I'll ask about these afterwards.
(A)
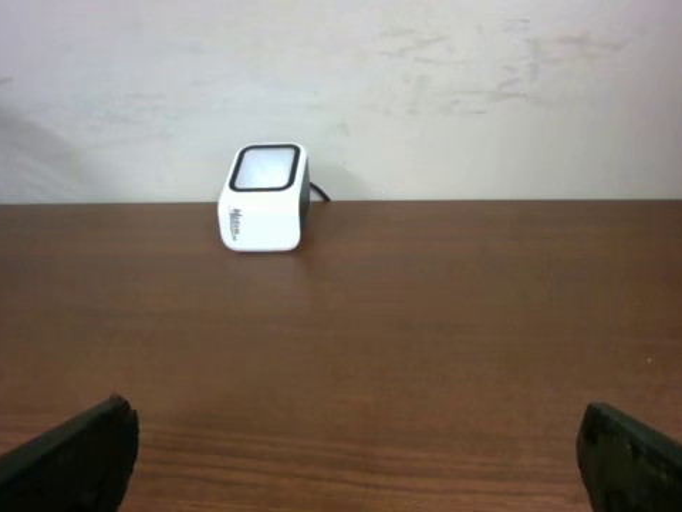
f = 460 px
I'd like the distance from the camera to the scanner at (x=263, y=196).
It's 0.498 meters away.

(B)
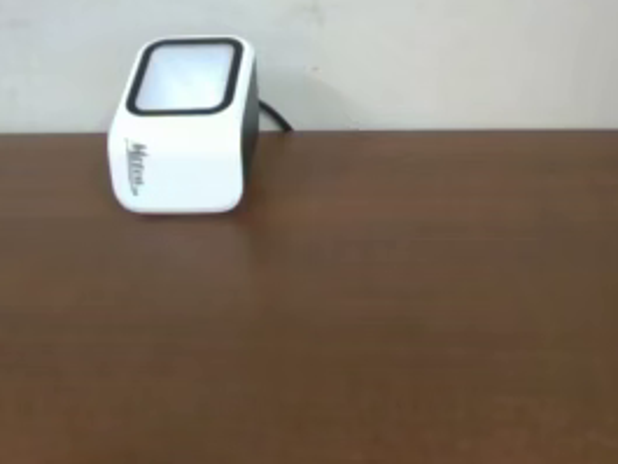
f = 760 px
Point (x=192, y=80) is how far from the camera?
Somewhere near 0.529 meters.

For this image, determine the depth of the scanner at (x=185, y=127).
The scanner at (x=185, y=127) sits about 0.496 meters away.

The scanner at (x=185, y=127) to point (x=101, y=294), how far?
The distance is about 0.125 meters.

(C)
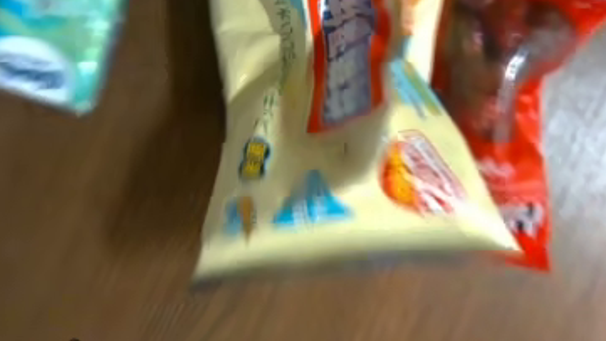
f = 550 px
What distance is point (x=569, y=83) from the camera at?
Somewhere near 0.320 meters.

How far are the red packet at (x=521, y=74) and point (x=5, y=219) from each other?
The distance is about 0.269 meters.

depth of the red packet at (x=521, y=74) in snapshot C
Maybe 0.256 meters.

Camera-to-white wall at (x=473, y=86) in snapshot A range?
Around 0.545 meters.

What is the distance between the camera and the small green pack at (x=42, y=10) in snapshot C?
0.254 meters or so.

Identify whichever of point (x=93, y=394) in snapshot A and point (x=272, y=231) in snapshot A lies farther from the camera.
Point (x=272, y=231) in snapshot A is further away.

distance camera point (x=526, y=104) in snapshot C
It's roughly 0.260 meters from the lens.

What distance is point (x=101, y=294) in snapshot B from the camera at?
I'd estimate 0.441 meters.

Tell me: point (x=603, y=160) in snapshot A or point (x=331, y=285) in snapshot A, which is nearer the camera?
Point (x=331, y=285) in snapshot A, by the look of it.

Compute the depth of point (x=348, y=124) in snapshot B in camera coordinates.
I'd say 0.633 meters.

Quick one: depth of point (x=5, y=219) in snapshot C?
Maybe 0.290 meters.

